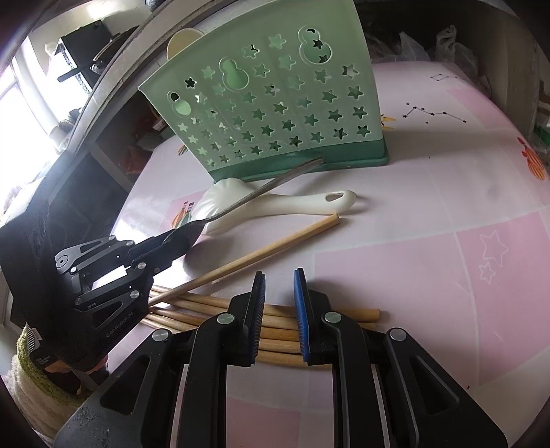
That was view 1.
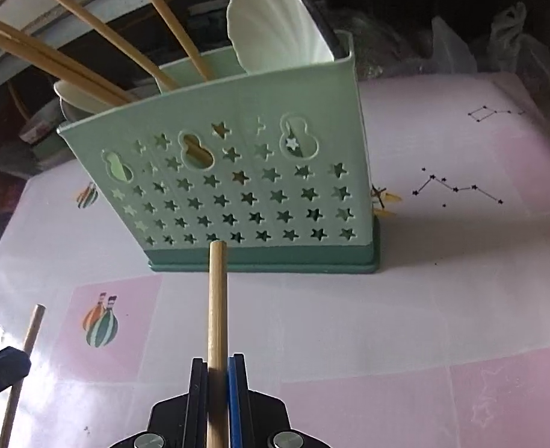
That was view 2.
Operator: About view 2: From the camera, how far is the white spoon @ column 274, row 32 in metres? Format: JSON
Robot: {"value_m": 0.187}
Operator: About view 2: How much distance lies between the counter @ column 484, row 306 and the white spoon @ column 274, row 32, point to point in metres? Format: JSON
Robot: {"value_m": 0.200}
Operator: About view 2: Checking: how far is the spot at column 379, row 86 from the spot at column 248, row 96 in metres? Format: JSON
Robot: {"value_m": 0.311}
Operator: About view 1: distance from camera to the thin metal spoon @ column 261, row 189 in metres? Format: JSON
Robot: {"value_m": 0.170}
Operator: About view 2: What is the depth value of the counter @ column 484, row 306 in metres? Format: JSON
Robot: {"value_m": 0.200}
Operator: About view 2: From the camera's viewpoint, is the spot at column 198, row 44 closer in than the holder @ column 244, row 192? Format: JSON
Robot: {"value": false}
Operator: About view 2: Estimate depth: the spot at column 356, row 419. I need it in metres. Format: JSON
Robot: {"value_m": 0.173}
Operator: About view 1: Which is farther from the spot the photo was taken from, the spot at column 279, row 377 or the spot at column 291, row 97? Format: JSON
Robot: {"value": "spot at column 291, row 97"}
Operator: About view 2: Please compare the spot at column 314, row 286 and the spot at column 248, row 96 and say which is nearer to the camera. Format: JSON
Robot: {"value": "spot at column 248, row 96"}
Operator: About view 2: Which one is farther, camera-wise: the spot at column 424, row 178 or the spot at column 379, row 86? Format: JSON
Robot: {"value": "spot at column 379, row 86"}
